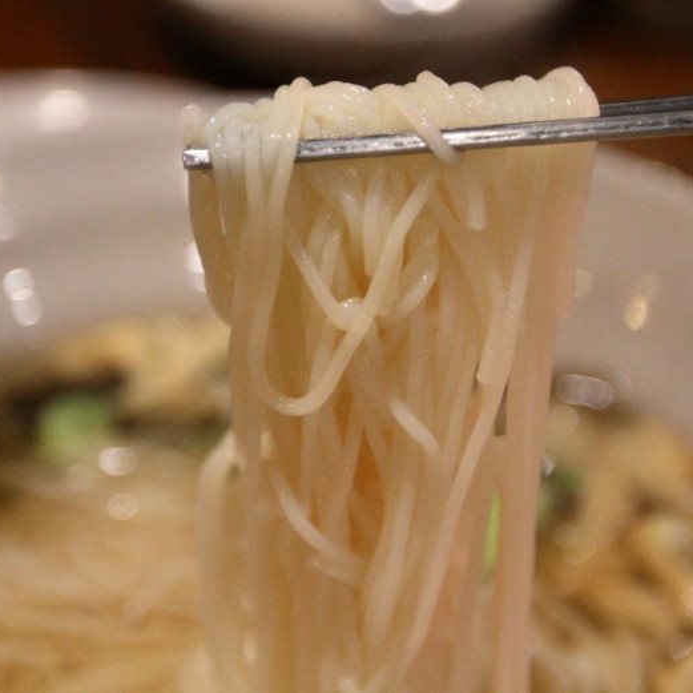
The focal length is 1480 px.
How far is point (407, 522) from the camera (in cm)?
19.3
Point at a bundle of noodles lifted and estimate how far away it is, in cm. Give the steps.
Position in the image: (379, 383)
Edge pixels: (353, 687), (422, 75)
Span in pixels = sqrt((422 - 353)^2 + (687 - 75)^2) = 616 px
Physical span: about 8.0 cm
Distance from the camera = focal length * physical span / span in pixels = 1480 * 8.0 / 616 = 19.2 cm
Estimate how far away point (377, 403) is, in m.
0.19
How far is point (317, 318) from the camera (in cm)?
18.7
